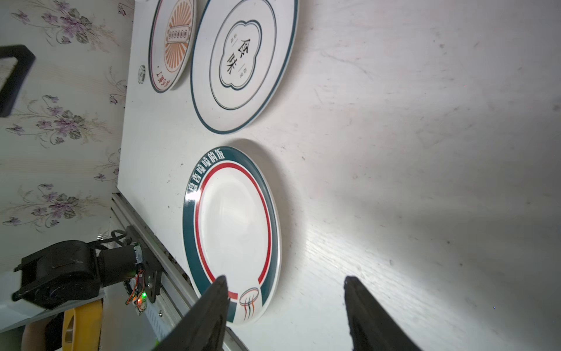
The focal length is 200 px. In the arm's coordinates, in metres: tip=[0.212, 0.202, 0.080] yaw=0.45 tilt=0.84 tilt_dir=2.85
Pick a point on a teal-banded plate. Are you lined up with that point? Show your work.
Teal-banded plate: at (230, 221)
Going straight down, the gripper lands at: (342, 248)
Offset right in the image ≈ -0.138 m
Offset up in the image ≈ 0.006 m
Image right, in the arm's axes = (cos(yaw), sin(yaw)) = (cos(0.45), sin(0.45)) = (0.900, 0.435)
Image up, in the arm's axes = (-sin(yaw), cos(yaw)) = (-0.435, 0.900)
Move = offset right × image right + offset up × image up = -0.138 × (0.900, 0.435) + 0.006 × (-0.435, 0.900) = (-0.127, -0.055) m
New position = tip + move = (0.212, 0.202) + (-0.127, -0.055) = (0.085, 0.147) m
Length of the move = √((-0.127)² + (-0.055)²) = 0.138 m
Lined up (within 0.02 m)? 0.138 ≥ 0.02, so no
